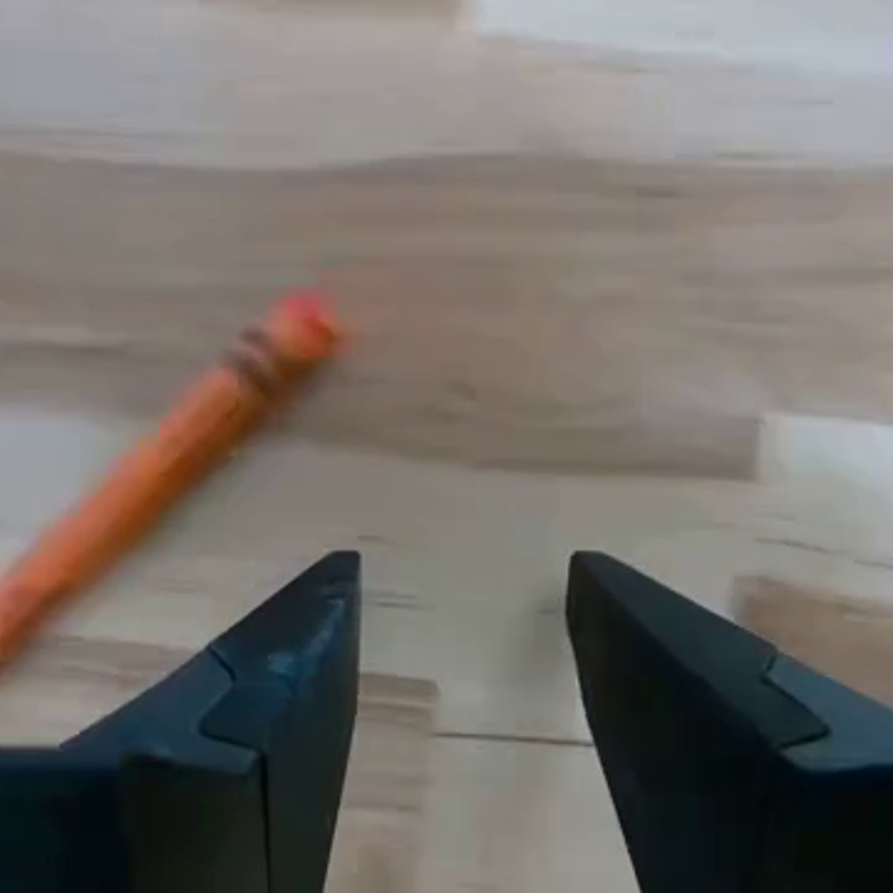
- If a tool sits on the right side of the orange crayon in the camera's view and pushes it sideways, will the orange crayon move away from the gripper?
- yes
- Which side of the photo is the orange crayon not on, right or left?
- right
